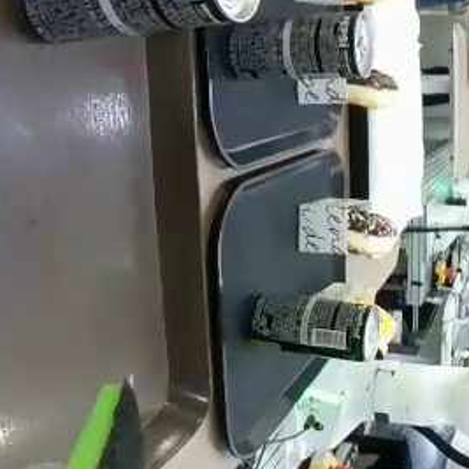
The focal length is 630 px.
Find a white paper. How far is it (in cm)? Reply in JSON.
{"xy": [322, 234], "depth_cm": 69.5}
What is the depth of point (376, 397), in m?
1.128
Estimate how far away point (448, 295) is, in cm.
293.2
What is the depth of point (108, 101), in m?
0.368
